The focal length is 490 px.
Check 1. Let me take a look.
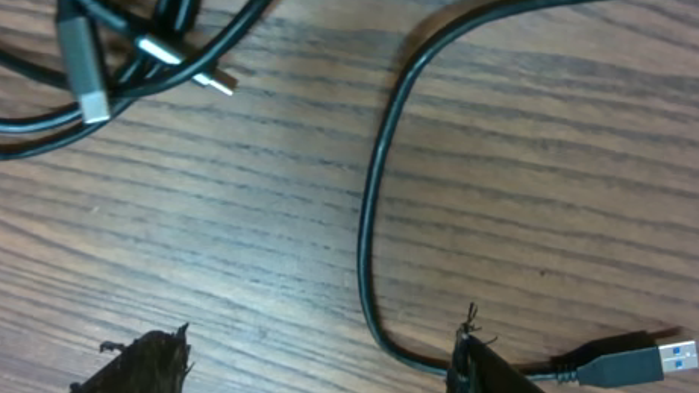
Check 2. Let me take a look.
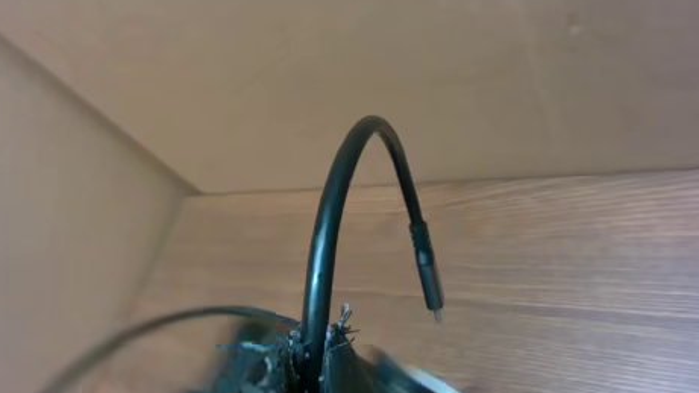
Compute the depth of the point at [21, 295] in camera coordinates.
Roughly 0.751 metres.
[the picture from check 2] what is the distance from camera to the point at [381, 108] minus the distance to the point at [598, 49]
It's 0.150 metres farther away.
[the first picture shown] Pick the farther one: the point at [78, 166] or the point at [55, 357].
The point at [55, 357] is the more distant one.
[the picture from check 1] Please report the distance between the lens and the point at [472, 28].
0.139 metres or so.
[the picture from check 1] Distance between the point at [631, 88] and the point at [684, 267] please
approx 0.070 metres
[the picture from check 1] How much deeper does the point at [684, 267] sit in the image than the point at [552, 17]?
Just about 0.035 metres.
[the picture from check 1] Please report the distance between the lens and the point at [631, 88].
I'd say 0.148 metres.
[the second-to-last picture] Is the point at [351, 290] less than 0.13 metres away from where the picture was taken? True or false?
False
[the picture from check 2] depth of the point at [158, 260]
I'd estimate 0.949 metres.
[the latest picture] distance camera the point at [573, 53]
The camera is 0.438 metres from the point at [573, 53].
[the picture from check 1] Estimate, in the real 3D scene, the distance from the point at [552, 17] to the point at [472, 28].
The distance is about 0.023 metres.
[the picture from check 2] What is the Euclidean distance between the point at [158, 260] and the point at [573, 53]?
0.807 metres or so.
